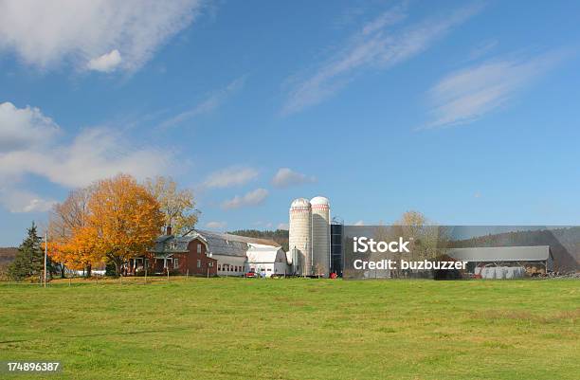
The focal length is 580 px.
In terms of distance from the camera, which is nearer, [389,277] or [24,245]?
[389,277]

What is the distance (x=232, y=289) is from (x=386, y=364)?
29.5 metres

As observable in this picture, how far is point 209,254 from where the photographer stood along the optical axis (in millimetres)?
75375

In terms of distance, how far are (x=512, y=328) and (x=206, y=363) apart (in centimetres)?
1403

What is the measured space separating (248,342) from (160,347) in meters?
2.89

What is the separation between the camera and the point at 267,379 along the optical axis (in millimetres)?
12359

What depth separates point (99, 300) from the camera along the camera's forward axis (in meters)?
35.4

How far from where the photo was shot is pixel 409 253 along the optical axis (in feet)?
187

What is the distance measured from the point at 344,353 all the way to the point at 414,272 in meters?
41.6

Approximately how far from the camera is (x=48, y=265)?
2894 inches

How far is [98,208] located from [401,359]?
52.8 metres

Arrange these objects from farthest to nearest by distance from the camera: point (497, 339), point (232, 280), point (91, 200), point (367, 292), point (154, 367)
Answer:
point (91, 200) > point (232, 280) > point (367, 292) > point (497, 339) > point (154, 367)

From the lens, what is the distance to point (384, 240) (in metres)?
57.8

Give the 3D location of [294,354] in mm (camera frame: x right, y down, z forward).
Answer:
(119, 4615, 16172)

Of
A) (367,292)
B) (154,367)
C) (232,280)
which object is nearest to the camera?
(154,367)

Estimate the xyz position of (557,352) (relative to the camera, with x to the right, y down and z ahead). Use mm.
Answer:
(8050, 4873, 17375)

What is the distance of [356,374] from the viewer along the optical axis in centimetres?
1327

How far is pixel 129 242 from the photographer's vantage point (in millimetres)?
62375

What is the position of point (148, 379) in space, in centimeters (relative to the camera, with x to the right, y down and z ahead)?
(-292, 391, 1191)

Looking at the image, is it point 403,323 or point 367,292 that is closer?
point 403,323

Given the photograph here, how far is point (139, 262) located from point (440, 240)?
39510 millimetres

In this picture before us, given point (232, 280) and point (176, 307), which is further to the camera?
point (232, 280)

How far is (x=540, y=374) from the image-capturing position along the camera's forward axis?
1363 centimetres
